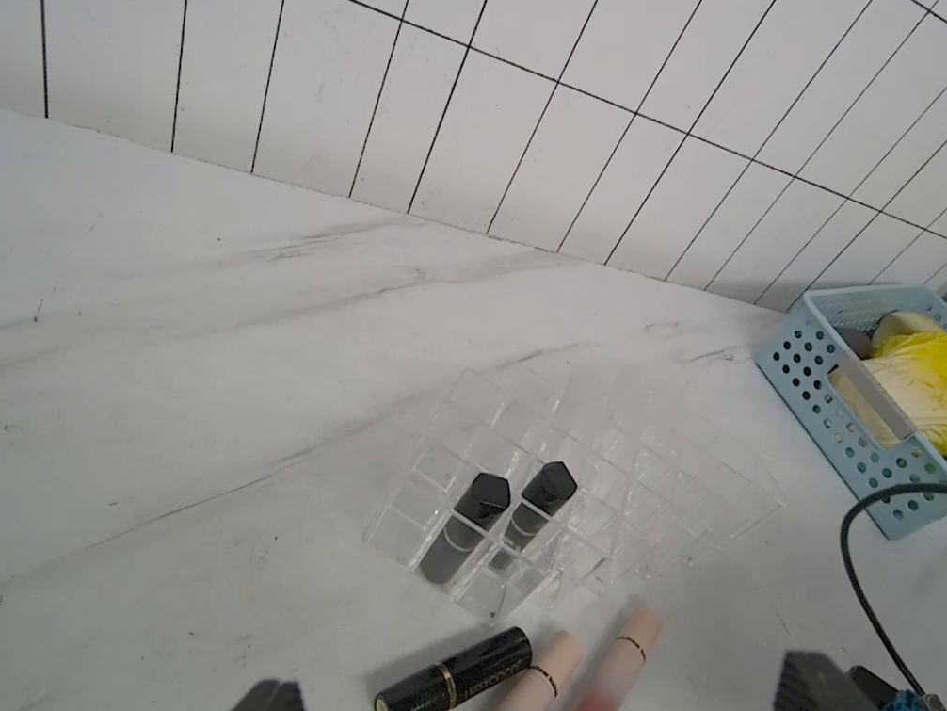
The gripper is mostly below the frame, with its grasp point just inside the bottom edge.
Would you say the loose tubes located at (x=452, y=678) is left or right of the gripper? left
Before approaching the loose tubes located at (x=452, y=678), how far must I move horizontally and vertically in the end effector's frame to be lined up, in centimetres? left 2.4 / down 17.5
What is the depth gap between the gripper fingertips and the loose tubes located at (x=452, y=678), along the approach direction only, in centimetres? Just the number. 13.3
